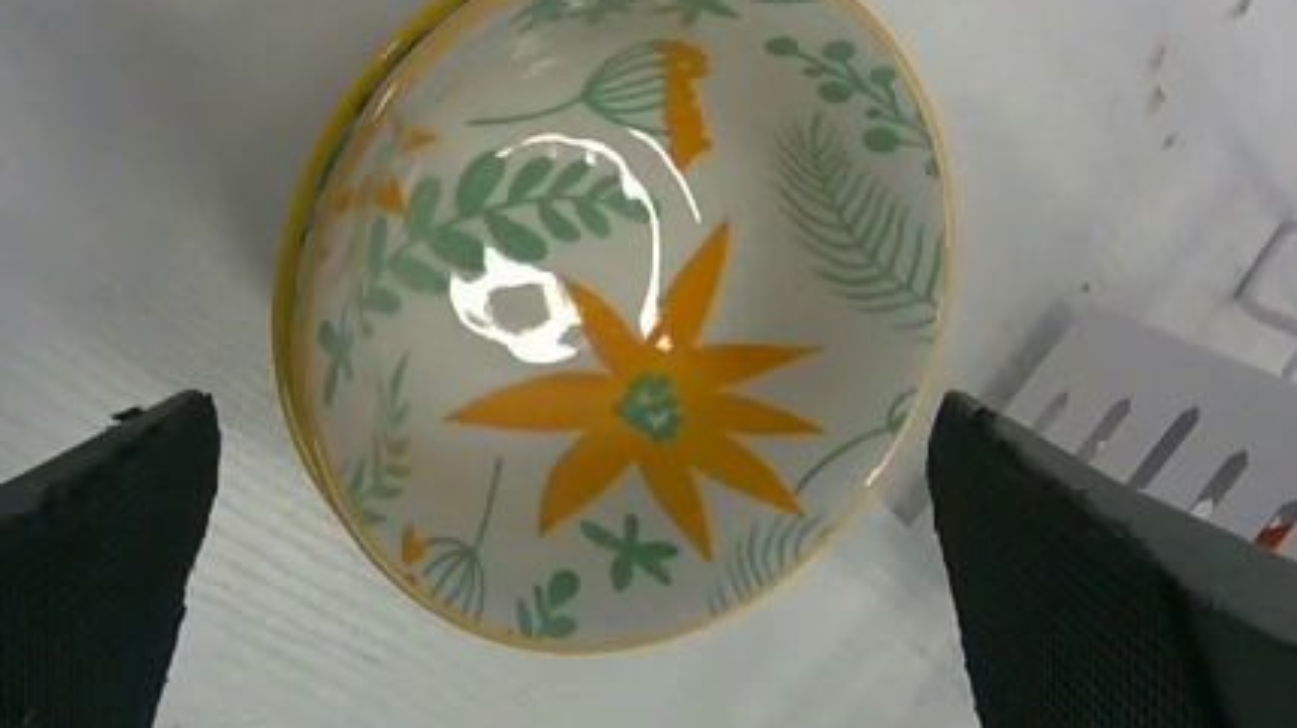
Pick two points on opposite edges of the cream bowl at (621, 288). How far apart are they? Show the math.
Physical size ≈ 12.0 cm
Edge pixels: (338, 516), (898, 50)
Size in pixels = √((898 − 338)² + (516 − 50)²) = 729 px
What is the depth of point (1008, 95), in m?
0.29
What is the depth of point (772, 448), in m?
0.23
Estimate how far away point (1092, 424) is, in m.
0.29
